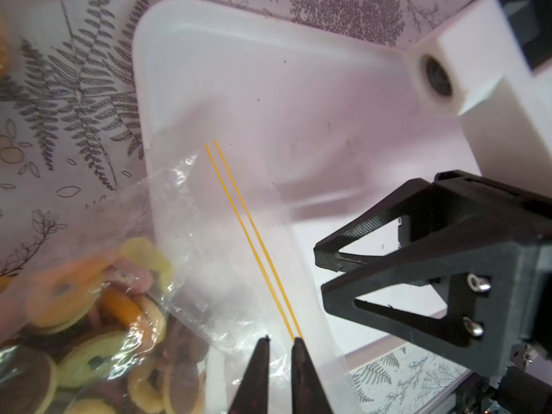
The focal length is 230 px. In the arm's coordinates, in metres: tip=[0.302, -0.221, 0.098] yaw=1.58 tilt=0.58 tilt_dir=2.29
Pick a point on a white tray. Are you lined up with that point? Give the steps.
White tray: at (317, 89)
Going straight down, the gripper lands at: (233, 278)
Error right in the picture ~ 0.068 m
Error up in the picture ~ 0.132 m
Picture right, in the arm's axes = (cos(yaw), sin(yaw)) = (cos(1.58), sin(1.58)) = (-0.009, 1.000)
Picture up, in the arm's axes = (-sin(yaw), cos(yaw)) = (-1.000, -0.009)
Move = error right * picture right + error up * picture up = 0.068 * (-0.009, 1.000) + 0.132 * (-1.000, -0.009) = (-0.133, 0.067) m
Target = tip + move = (0.302, -0.221) + (-0.133, 0.067) = (0.169, -0.154) m
Length of the move = sqrt((-0.133)**2 + 0.067**2) = 0.149 m
Lined up (within 0.02 m)? 0.149 >= 0.02, so no
